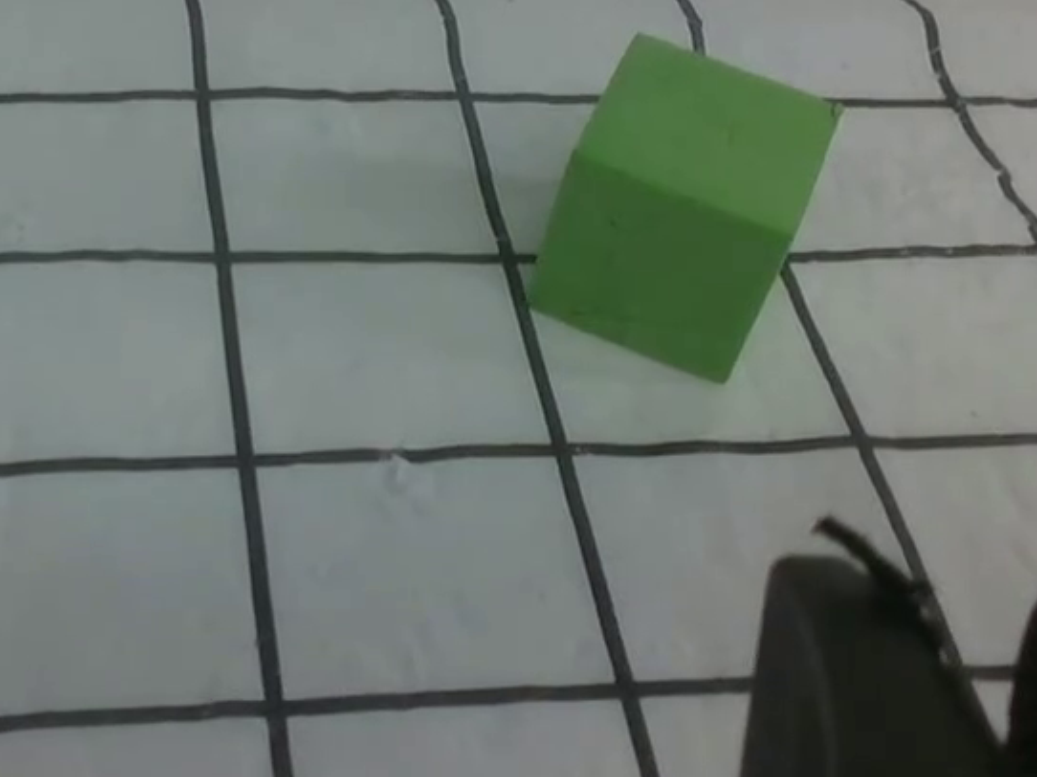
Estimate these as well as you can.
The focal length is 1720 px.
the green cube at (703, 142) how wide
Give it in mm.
33 mm.
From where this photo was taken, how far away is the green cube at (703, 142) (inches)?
10.1 in.
